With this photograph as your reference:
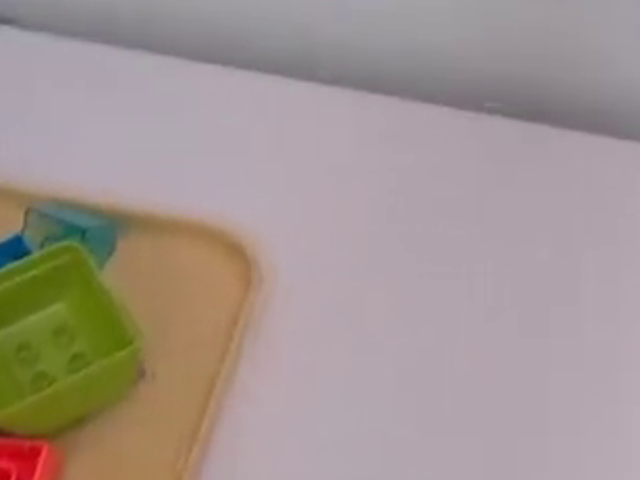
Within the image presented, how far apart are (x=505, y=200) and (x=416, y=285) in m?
0.08

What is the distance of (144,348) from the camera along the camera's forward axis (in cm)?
37.3

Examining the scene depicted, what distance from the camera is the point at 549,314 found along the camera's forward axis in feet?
1.26

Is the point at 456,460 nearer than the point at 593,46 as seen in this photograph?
Yes

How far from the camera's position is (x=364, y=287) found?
1.298 ft

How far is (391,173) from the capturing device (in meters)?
0.45

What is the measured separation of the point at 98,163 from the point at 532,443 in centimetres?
26.8

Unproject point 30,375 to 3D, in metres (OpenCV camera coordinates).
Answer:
(-0.120, 0.057, 0.345)

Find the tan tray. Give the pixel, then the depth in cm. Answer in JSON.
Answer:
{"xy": [192, 285], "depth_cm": 39.5}

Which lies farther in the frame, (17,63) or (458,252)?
(17,63)

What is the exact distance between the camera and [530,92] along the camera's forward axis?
0.49 m

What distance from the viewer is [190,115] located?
0.47m

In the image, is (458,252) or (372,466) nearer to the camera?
(372,466)

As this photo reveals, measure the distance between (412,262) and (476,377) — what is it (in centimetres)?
7.1

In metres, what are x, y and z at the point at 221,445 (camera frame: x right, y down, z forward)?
(-0.042, 0.088, 0.344)

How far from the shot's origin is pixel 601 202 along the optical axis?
431 millimetres

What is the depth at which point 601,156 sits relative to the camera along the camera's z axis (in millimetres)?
453

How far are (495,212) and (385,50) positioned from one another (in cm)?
12.8
